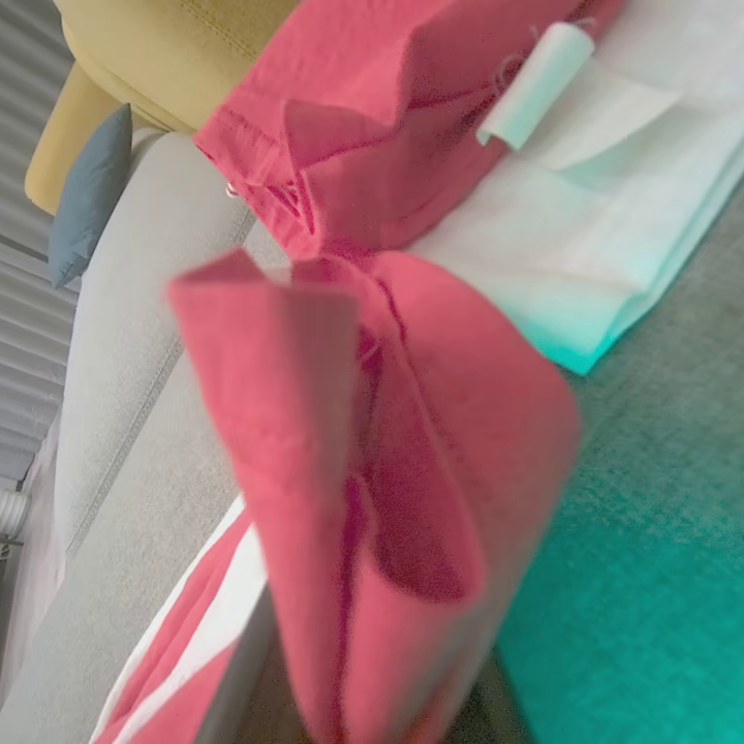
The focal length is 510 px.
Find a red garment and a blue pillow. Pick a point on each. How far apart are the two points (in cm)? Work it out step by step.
Red garment: pixel (337, 141), depth ≈ 10.9 cm
Blue pillow: pixel (98, 174), depth ≈ 141.7 cm
Difference in the image plane ≈ 96.3 cm
Depth difference = 141.7 - 10.9 = 130.8 cm
Total distance = √(difference in the image plane² + depth difference²) = √(96.3² + 130.8²) = 162.4 cm
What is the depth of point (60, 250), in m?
1.529
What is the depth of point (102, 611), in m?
0.259
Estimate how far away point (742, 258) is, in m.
0.088
